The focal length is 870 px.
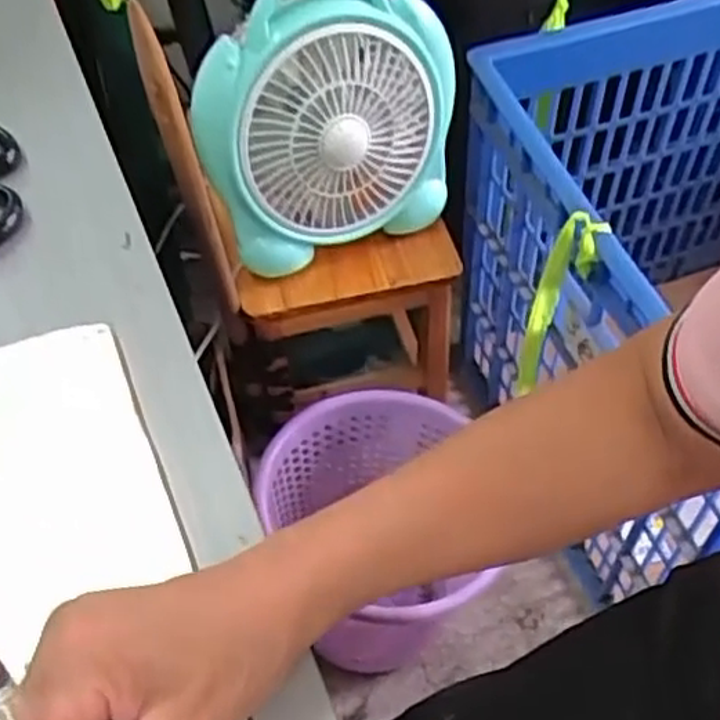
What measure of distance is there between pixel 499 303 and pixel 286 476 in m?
0.38

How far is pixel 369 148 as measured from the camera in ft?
2.76

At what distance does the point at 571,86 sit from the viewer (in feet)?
3.50

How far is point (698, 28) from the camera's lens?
1.08m

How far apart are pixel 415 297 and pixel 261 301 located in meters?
0.16

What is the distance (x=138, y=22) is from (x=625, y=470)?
45.8 centimetres

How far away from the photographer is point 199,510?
0.39m

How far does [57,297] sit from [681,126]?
3.109 feet

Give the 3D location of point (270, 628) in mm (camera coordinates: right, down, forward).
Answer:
(-32, 97, 300)

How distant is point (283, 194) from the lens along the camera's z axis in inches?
33.05

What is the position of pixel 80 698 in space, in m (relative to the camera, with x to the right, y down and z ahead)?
(-0.088, 0.108, 0.263)

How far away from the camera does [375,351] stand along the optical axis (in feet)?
4.29

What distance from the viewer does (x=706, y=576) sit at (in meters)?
0.47

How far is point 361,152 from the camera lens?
83.7cm

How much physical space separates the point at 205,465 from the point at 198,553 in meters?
0.04

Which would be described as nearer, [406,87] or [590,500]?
[590,500]

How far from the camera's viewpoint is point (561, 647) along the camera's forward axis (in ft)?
1.62

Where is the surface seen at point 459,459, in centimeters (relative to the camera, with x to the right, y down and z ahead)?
(4.2, 4.3, 35.5)

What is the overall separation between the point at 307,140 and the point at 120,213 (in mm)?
333
